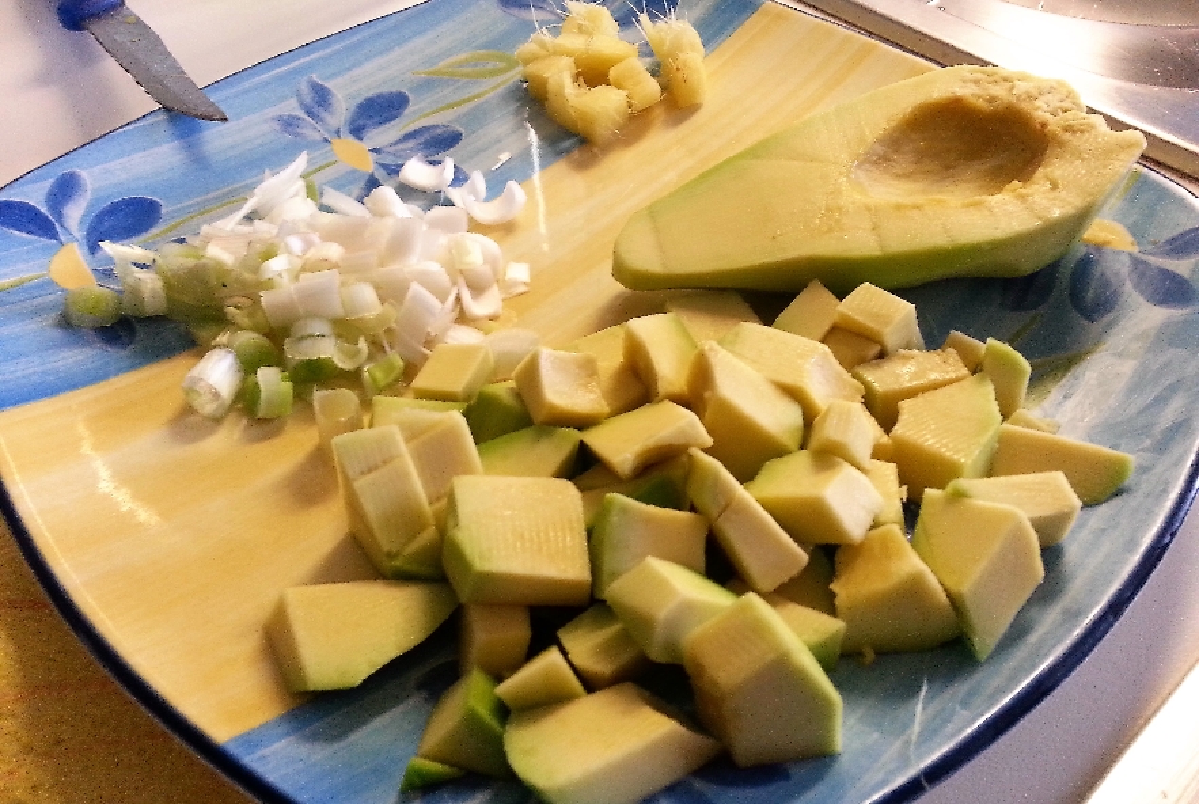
Operator: In this image, which is closer: the diced avocado cube at (352, 628) or the avocado half?
Robot: The diced avocado cube
Operator: Taking depth into account, what's the distance between the avocado half at (890, 192) and the diced avocado cube at (352, 628)?
Robot: 14.5 centimeters
Operator: Distance between the surface at (295, 325) and the surface at (884, 342) please
Robot: 11.5 centimeters
Operator: How far is the surface at (962, 116) from me, looking through this camera?
Robot: 27.4 centimeters
Operator: What's the camera's distance to the surface at (682, 615)?
Robot: 18.6 centimeters
Operator: In the actual world, the surface at (682, 615) is how far from the surface at (962, 116)?
Robot: 14.6 centimeters
